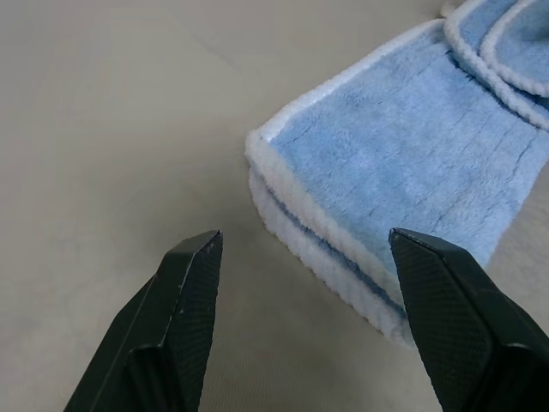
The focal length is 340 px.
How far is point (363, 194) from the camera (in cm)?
12.8
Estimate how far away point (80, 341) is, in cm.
11.0
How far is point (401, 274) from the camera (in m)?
0.095
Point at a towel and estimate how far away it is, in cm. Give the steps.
Location: (418, 141)
Opposite edges: (342, 72), (510, 224)
Size in the image = √((510 - 342)² + (224 - 72)²) = 227 px
Actual size ≈ 9.7 cm
Depth = focal length · actual size / size in the image = 340 · 9.7 / 227 = 14.5 cm
